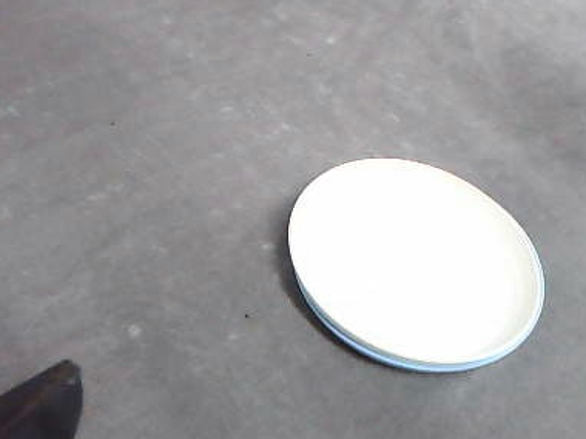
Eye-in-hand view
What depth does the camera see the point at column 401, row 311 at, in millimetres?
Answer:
530 mm.
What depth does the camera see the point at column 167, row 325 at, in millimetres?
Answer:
515 mm.
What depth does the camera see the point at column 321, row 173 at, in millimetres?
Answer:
638 mm.
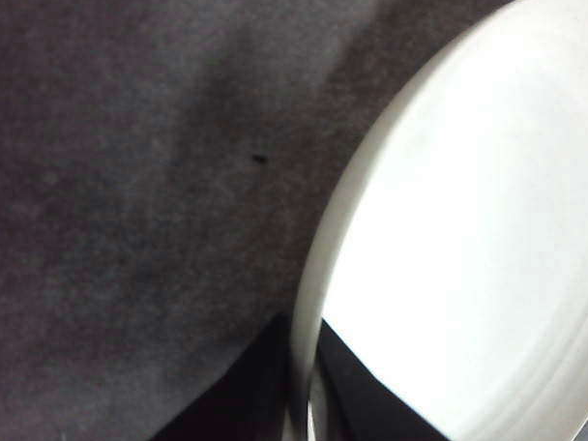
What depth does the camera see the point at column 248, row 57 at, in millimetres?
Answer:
101 mm.
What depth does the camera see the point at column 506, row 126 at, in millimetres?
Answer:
147 mm.
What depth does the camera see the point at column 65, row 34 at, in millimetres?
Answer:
82 mm.
